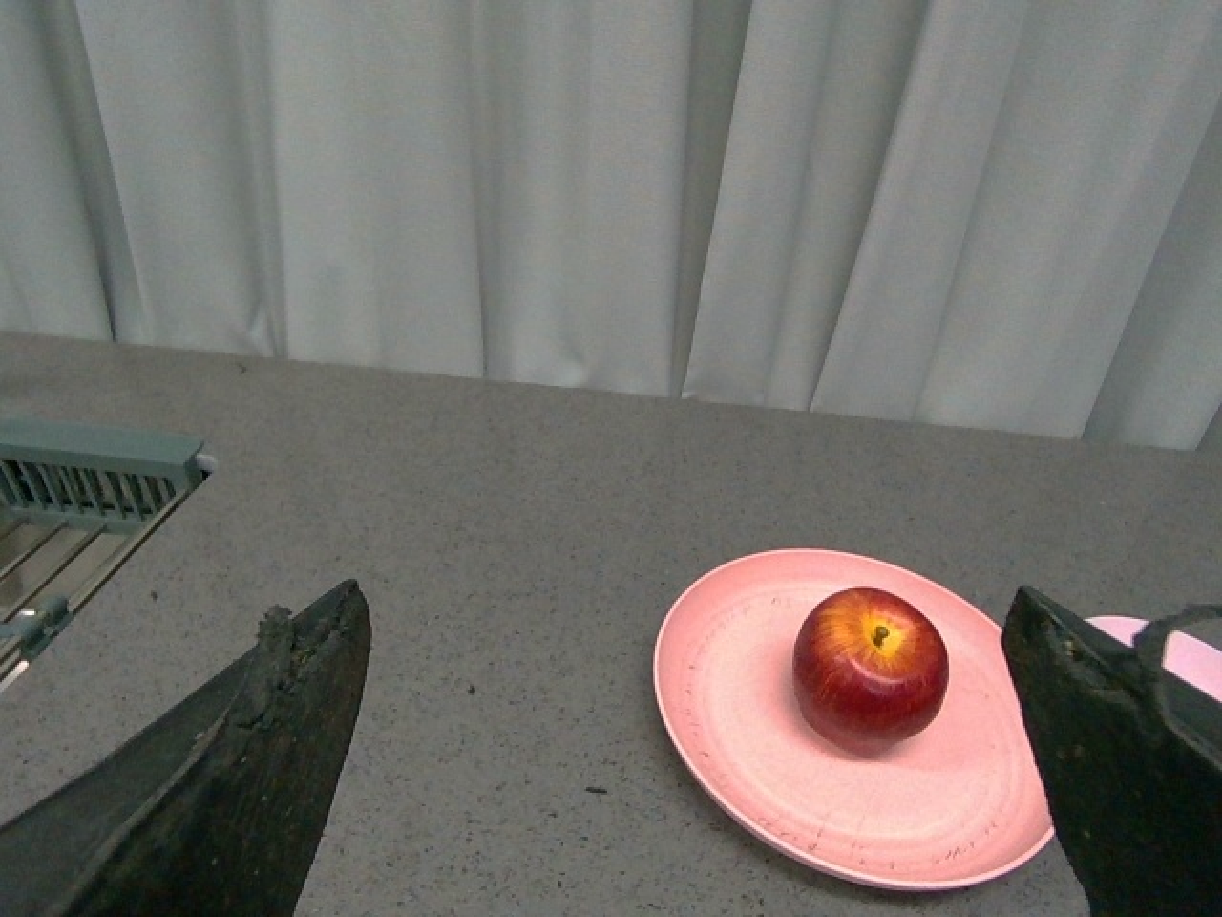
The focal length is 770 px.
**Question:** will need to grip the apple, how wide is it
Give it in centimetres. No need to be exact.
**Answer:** About 8 cm

